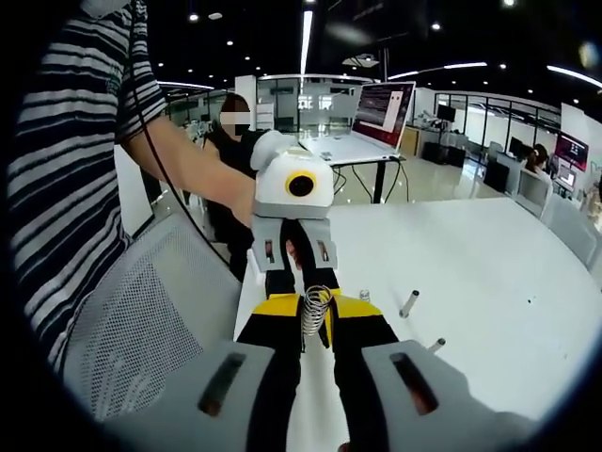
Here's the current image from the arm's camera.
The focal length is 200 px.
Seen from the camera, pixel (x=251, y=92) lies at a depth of 4455 mm.
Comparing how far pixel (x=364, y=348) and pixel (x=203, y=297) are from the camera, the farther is pixel (x=203, y=297).
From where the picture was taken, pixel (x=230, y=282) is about 330 mm away.
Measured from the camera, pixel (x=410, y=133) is 4293 mm away.
